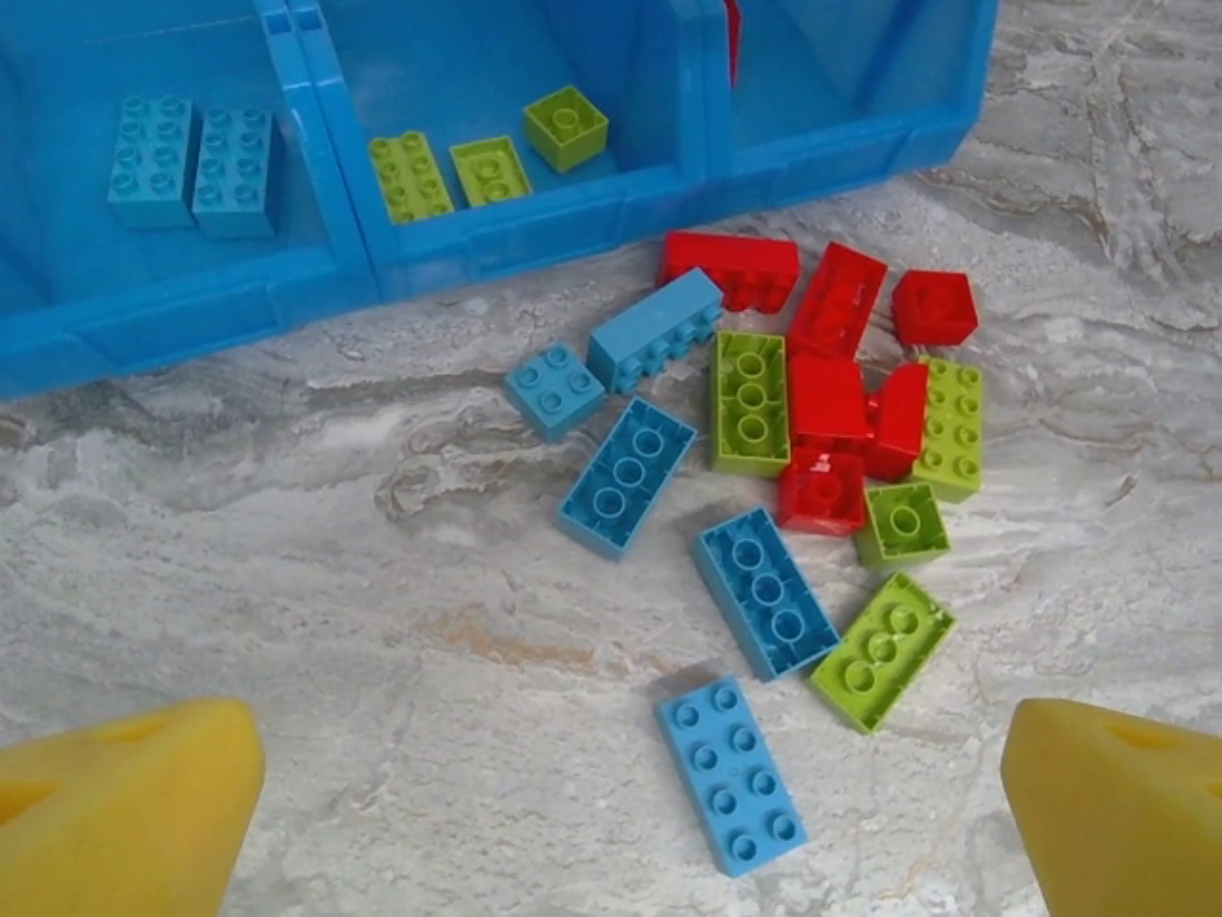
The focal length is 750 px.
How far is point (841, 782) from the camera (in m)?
0.294
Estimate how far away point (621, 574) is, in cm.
31.8
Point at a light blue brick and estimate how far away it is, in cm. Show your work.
Pixel: (736, 774)
Edges: (692, 794), (772, 757)
Size in the image = √((772 - 692)² + (794 - 757)²) = 88 px
Real size ≈ 3.3 cm
Distance from the camera = focal length · real size / size in the image = 750 · 3.3 / 88 = 28.1 cm
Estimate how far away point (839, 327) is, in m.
0.354
